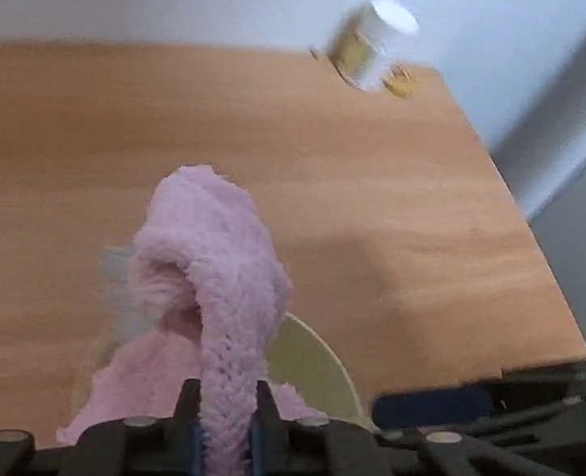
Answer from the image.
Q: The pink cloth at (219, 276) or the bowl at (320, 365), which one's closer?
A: The pink cloth.
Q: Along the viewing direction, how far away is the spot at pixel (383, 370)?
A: 34.3 cm.
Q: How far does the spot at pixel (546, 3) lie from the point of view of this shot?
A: 50.3 cm.
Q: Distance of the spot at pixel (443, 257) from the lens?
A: 41.1 cm.
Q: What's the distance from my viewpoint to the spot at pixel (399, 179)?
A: 43.7 cm.
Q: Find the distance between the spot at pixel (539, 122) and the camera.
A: 67.0 cm.
